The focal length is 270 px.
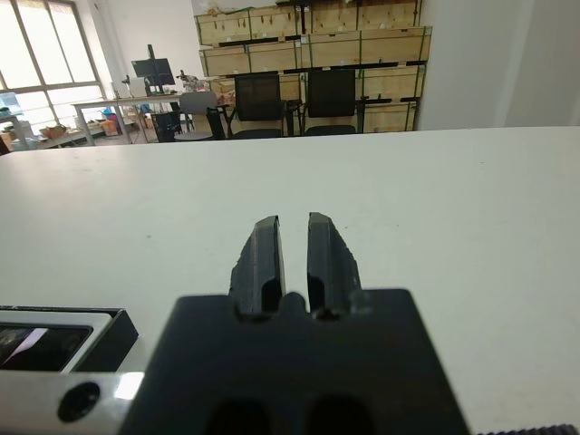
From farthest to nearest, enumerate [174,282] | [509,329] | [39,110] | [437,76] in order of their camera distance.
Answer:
[39,110] > [437,76] > [174,282] > [509,329]

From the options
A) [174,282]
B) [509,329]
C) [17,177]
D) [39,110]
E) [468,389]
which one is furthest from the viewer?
[39,110]

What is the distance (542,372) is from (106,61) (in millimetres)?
5094

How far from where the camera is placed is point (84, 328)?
129mm

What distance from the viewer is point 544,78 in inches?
76.80

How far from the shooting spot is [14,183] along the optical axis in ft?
1.43

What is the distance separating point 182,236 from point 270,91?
2526mm

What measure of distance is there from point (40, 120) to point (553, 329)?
4731 mm

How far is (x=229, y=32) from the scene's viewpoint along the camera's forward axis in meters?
2.54

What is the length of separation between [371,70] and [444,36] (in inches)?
23.16

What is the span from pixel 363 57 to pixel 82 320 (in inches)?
105.17

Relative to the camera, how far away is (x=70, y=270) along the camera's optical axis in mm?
206

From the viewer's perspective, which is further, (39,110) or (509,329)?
(39,110)

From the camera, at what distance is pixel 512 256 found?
191mm

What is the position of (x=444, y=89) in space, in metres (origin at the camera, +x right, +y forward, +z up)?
(1.202, 2.222, 1.192)

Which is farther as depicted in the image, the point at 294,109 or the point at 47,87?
the point at 47,87

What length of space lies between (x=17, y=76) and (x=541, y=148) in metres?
4.73

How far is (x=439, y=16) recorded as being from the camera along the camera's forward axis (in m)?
2.04

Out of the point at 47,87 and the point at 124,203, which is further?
the point at 47,87

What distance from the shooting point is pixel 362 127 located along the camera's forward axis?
2.35 metres

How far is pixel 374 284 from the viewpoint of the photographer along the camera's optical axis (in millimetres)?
173

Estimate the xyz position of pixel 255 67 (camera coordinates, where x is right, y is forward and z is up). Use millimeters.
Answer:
(-435, 2624, 1616)

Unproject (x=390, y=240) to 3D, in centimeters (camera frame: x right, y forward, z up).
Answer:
(7.4, 21.8, -0.6)
